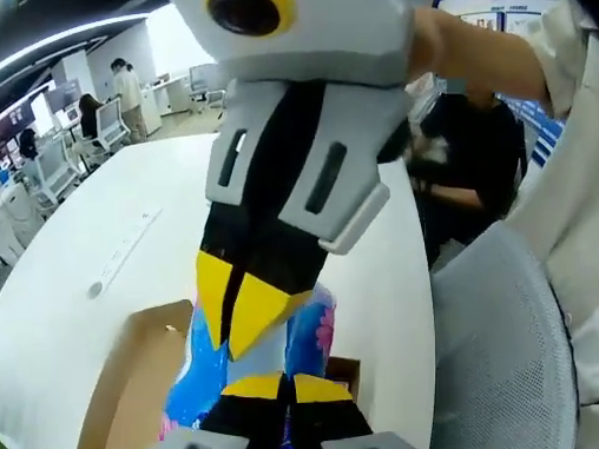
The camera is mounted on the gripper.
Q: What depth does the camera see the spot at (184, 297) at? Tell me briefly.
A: Roughly 34.9 cm from the viewpoint.
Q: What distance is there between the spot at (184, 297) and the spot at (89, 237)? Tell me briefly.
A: About 39.0 cm.
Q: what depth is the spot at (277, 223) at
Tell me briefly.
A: Around 9.0 cm.
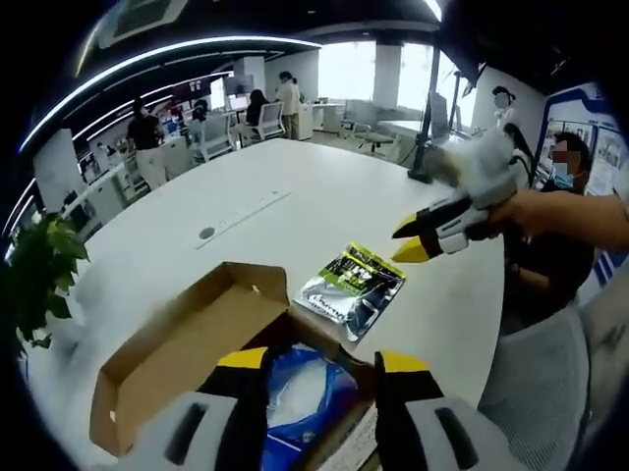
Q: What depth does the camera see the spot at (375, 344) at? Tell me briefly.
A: Roughly 25.4 cm from the viewpoint.
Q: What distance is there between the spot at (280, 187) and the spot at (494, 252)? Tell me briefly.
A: About 60.2 cm.
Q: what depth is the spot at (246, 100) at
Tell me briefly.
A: Around 253.8 cm.
